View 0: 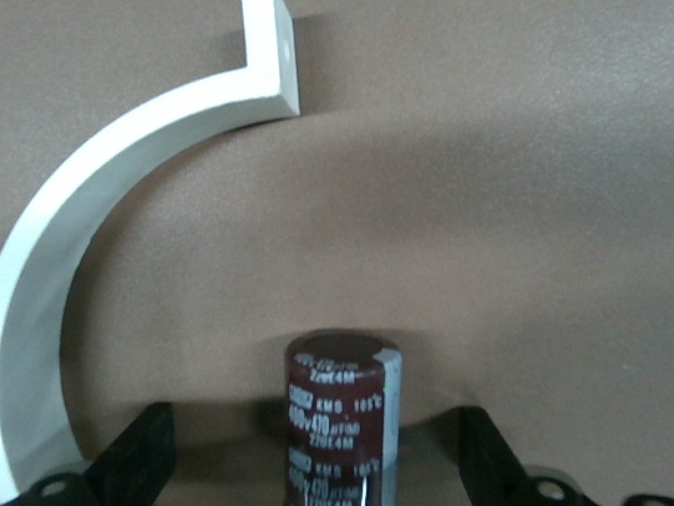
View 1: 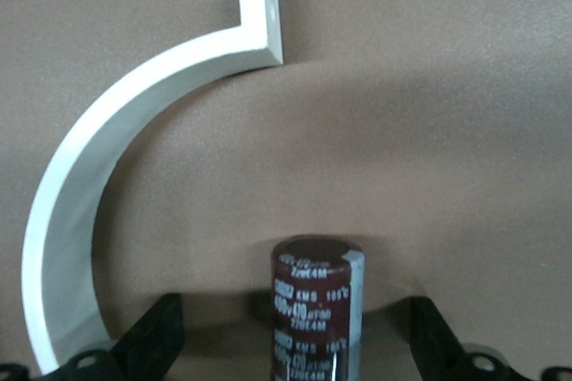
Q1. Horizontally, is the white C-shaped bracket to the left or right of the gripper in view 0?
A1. left

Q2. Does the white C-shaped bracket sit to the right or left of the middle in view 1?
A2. left

